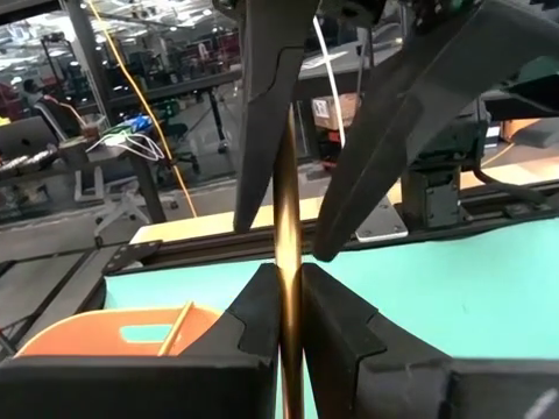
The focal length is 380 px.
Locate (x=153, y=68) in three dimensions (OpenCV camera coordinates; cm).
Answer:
(-105.8, -117.9, 307.2)

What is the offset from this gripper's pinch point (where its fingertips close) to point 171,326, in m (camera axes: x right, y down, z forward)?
(-0.075, 0.059, 0.139)

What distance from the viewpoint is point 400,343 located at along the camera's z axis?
2.49 inches

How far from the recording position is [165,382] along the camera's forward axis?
0.112ft

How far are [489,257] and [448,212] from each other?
58mm

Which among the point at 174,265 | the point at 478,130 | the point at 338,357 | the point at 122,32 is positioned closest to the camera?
the point at 338,357

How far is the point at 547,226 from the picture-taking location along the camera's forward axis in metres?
0.380

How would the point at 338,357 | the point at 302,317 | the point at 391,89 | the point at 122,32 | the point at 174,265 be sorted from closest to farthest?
1. the point at 338,357
2. the point at 302,317
3. the point at 391,89
4. the point at 174,265
5. the point at 122,32

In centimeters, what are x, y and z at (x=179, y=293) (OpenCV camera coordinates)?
(-10.1, 8.6, 37.4)

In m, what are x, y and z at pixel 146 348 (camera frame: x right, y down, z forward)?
(-0.092, 0.096, 0.252)

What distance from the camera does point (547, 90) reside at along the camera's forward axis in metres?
0.147

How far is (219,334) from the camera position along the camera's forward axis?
64 millimetres

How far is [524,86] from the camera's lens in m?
0.147

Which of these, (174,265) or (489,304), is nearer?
(489,304)

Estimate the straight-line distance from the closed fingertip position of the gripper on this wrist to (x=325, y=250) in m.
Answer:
0.014

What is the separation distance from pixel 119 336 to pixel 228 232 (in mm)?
233

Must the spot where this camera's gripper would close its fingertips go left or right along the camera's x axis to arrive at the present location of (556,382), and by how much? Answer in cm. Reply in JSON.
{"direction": "right", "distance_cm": 2.4}

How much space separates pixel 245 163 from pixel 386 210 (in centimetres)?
36.2

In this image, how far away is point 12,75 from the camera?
275.2 centimetres

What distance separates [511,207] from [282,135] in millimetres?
379

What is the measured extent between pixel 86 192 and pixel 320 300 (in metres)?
2.801

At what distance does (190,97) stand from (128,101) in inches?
21.60

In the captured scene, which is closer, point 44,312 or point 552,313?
point 552,313

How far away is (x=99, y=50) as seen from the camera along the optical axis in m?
2.833

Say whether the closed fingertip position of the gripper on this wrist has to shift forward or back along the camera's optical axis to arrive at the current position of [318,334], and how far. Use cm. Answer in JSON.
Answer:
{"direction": "back", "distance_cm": 3.0}

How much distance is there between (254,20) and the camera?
0.094 meters

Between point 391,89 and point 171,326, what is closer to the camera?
point 391,89
